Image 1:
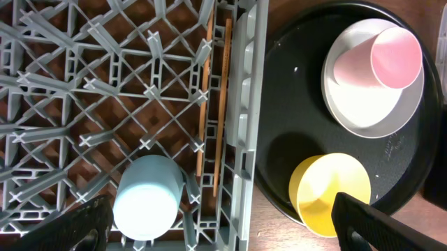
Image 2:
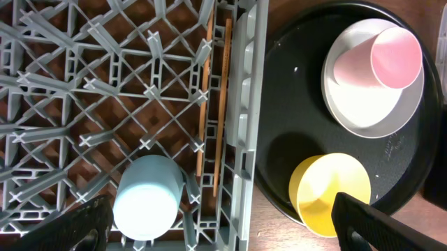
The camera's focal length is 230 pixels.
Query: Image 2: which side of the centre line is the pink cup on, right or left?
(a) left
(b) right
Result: b
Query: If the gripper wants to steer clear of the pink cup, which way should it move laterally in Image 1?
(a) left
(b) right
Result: a
